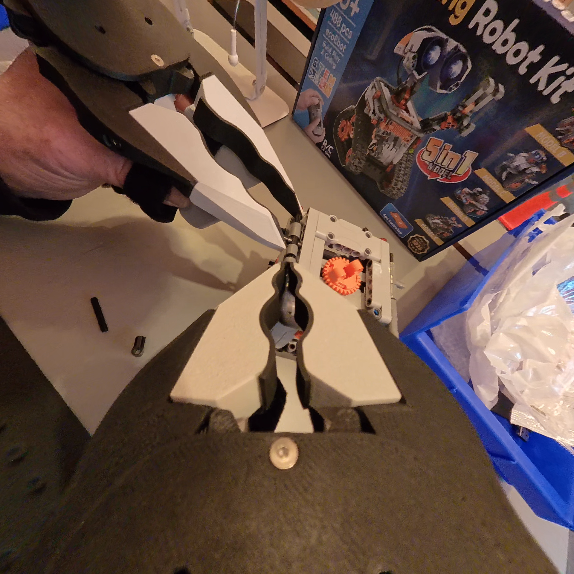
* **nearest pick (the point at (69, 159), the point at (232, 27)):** the point at (69, 159)
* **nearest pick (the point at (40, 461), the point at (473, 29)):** the point at (40, 461)
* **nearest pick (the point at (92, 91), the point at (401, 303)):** the point at (92, 91)
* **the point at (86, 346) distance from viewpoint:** 19.2 cm
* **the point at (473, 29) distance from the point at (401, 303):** 27.0 cm
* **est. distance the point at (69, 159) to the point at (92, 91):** 4.4 cm
